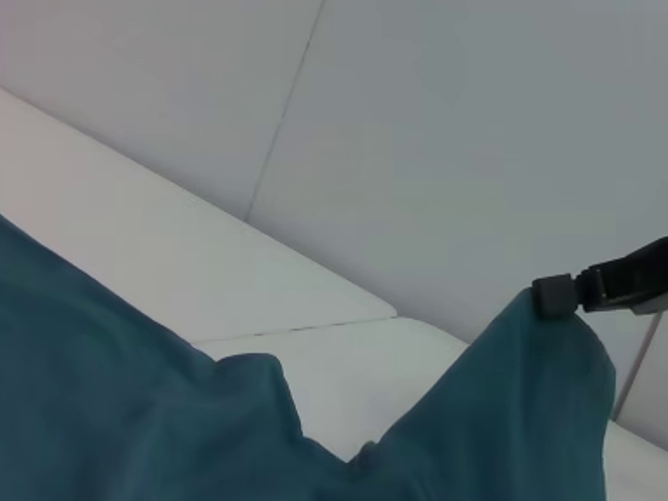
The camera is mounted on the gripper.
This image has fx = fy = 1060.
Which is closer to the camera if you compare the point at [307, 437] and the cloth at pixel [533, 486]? the cloth at pixel [533, 486]
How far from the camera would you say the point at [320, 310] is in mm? ~801 millimetres
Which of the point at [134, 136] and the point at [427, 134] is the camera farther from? the point at [134, 136]
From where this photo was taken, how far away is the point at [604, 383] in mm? ~529 millimetres
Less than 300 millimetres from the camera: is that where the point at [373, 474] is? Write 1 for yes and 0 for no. 0
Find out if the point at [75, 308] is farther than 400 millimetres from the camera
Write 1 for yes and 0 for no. 1
